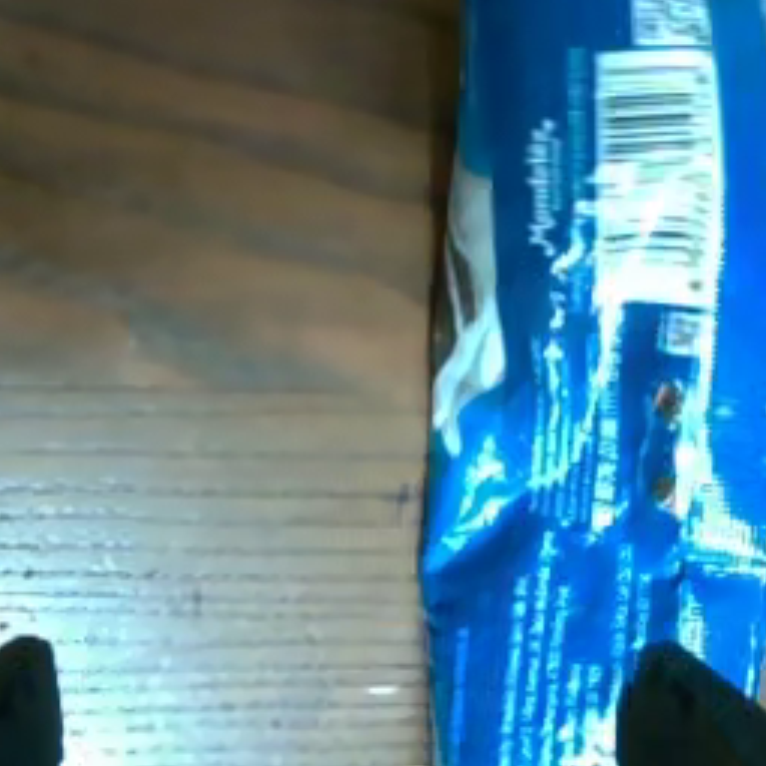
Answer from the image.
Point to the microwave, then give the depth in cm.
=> I can't tell, because I don't see any microwave.
